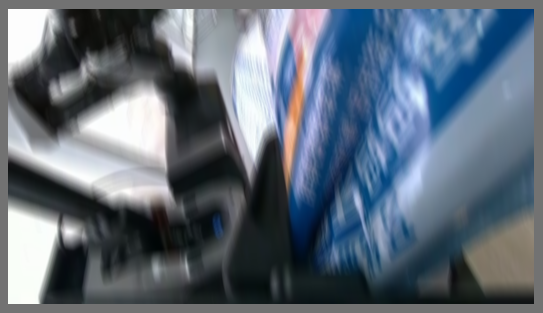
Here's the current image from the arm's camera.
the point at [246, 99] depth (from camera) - 14 cm
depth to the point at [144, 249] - 39 cm
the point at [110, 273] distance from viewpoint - 41 cm
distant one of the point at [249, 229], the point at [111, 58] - The point at [111, 58]
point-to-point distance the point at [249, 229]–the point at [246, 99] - 8 cm
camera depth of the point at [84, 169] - 179 cm
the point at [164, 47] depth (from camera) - 53 cm
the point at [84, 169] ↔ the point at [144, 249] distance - 175 cm
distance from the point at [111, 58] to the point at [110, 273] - 37 cm
